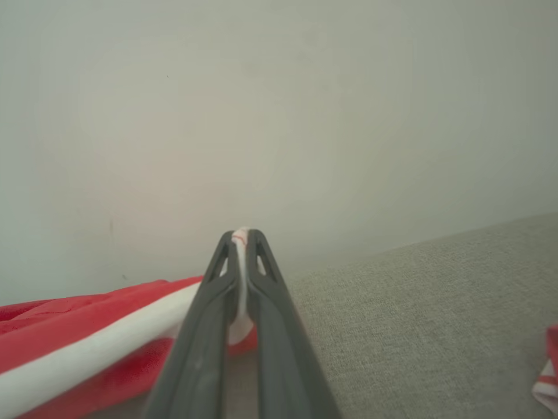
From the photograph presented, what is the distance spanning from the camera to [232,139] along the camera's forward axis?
0.324 meters

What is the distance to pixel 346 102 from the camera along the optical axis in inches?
12.43

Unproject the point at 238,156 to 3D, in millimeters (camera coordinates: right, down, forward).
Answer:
(-47, -61, 328)

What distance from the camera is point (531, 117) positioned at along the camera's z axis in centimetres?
34.7

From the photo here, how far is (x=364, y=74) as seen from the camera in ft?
1.034

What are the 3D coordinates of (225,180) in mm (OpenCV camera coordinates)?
(-65, -35, 340)

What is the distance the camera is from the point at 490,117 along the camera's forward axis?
1.105 feet

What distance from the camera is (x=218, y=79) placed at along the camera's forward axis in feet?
1.021

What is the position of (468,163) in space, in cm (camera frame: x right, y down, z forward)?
(22.3, -5.5, 35.6)

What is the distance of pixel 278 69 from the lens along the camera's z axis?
317 mm

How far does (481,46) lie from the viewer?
0.320 meters

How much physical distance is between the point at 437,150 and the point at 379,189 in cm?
7.6

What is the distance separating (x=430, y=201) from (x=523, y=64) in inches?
7.05

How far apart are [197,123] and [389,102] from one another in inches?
8.38

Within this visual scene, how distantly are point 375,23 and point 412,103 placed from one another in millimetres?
93

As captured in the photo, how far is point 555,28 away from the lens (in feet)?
1.098

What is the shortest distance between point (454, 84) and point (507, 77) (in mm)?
64
